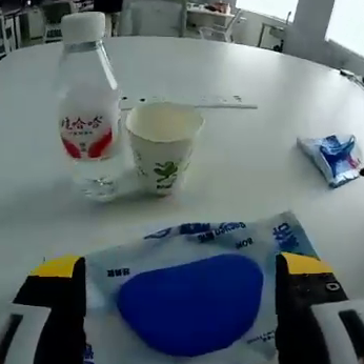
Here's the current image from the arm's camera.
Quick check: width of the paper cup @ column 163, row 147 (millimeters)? I'd estimate 62 millimeters.
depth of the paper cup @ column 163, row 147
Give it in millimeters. It's about 183 millimeters away.
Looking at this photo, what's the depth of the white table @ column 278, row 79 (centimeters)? It's roughly 60.6 centimeters from the lens.
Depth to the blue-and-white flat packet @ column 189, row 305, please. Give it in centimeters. The depth is 13.4 centimeters.
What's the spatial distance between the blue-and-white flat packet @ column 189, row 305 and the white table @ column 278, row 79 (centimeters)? roughly 65.8 centimeters
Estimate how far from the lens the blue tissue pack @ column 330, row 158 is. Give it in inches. The camera is 11.8 inches from the blue tissue pack @ column 330, row 158.
